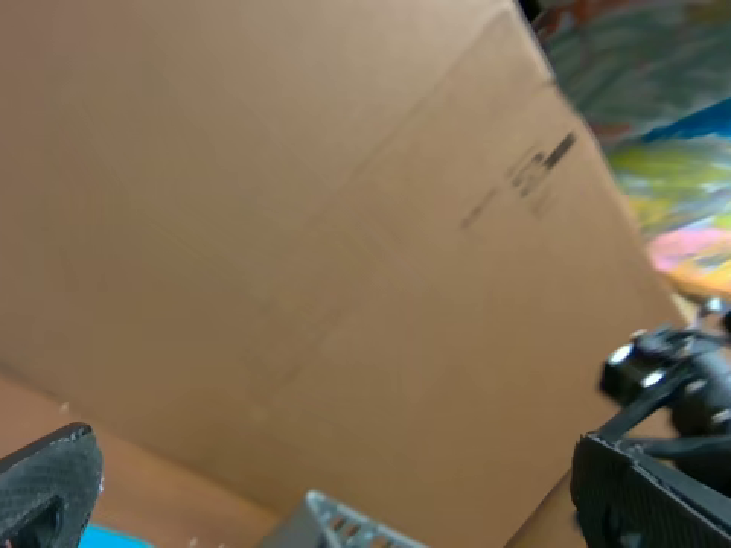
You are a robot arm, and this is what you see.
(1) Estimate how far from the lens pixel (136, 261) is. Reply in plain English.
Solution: 569 mm from the camera.
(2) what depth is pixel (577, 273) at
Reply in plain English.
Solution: 878 mm or so.
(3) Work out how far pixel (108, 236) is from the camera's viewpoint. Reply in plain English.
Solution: Depth: 549 mm.
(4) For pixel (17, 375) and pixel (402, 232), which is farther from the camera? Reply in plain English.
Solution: Looks like pixel (402, 232).
